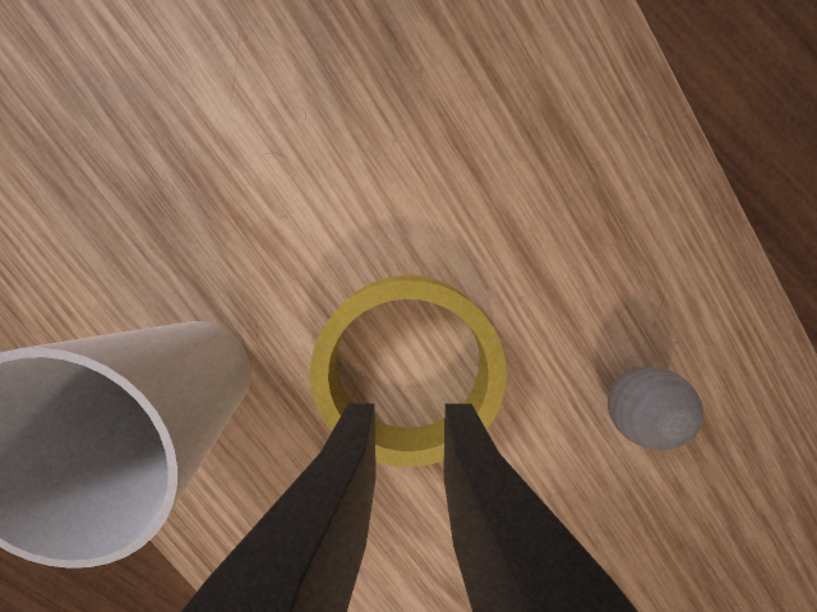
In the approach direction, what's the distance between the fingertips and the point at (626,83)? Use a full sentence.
To be level with the point at (626,83), the gripper must still advance 98 mm.
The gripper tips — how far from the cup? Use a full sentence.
The distance separating the cup from the fingertips is 150 mm.
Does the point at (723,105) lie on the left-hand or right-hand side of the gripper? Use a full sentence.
Relative to my fingers, the point at (723,105) is on my right.
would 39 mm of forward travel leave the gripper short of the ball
Yes.
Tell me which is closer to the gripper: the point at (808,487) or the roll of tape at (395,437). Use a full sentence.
Given the point at (808,487) and the roll of tape, the closer one to the gripper is the roll of tape.
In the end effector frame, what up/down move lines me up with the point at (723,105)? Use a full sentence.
Seen from the wrist camera, the point at (723,105) sits off the gripper axis vertically, at 119 mm up.
